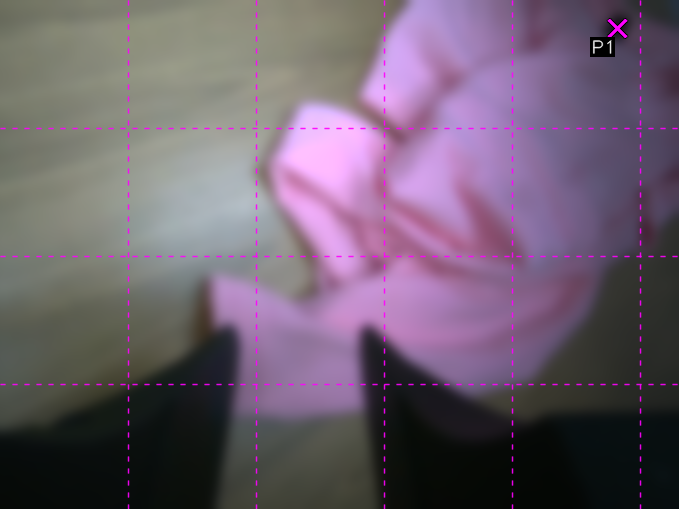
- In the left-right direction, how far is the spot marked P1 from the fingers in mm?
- 277 millimeters to the right.
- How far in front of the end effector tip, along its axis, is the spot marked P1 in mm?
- Roughly 344 millimeters.
